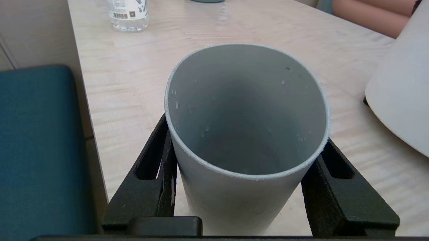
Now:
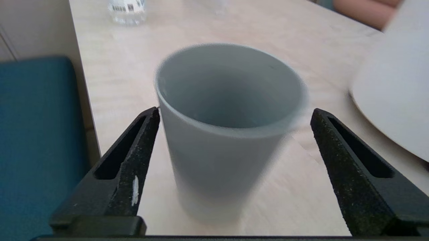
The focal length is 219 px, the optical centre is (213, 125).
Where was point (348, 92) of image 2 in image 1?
[363, 99]
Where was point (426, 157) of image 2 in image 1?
out of view
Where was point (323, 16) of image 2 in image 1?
[327, 22]
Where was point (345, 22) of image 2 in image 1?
[350, 27]
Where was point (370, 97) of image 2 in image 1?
[390, 104]
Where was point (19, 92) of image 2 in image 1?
[18, 102]
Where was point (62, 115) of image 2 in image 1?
[61, 126]
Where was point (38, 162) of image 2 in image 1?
[35, 175]
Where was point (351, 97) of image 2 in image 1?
[366, 104]
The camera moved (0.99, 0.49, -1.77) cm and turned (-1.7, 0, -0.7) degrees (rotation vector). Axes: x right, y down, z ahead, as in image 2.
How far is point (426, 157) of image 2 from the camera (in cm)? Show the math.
Same point in image 1: out of view, so can't triangulate
Estimated depth ≈ 21.0 cm
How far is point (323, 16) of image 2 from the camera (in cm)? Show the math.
Same point in image 1: (327, 22)
Lens distortion: small
Corrected for the turn = (327, 22) rotated by (1.7, 0, 0.7) degrees = (330, 15)
Disparity in x = 330 - 323 = 7 px, too small to triangulate
Estimated depth ≈ 57.4 cm
